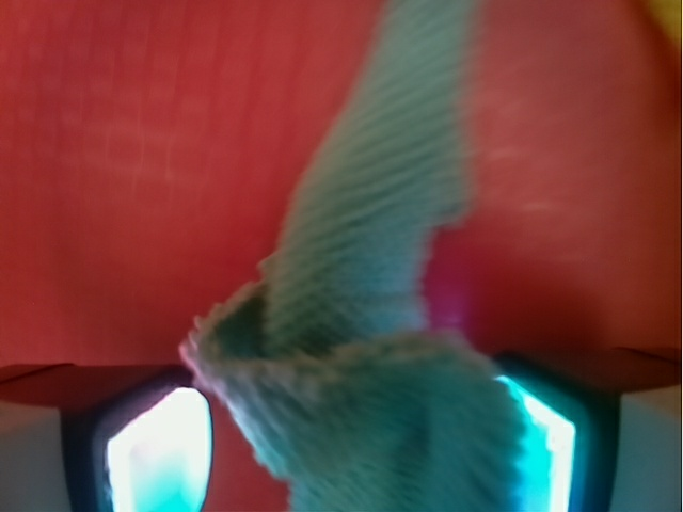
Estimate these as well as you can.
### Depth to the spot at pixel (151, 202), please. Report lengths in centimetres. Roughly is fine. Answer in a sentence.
The distance from the camera to the spot at pixel (151, 202) is 9 centimeters.

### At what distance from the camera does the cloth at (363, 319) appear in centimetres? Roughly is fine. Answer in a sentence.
Measured from the camera, the cloth at (363, 319) is 8 centimeters away.

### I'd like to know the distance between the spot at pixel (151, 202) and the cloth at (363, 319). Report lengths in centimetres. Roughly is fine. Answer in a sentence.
The Euclidean distance from the spot at pixel (151, 202) to the cloth at (363, 319) measures 6 centimeters.

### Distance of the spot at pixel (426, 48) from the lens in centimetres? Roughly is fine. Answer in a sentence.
From the look of it, the spot at pixel (426, 48) is 7 centimeters from the camera.

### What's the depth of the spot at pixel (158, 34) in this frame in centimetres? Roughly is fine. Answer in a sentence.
The spot at pixel (158, 34) is at a depth of 8 centimeters.

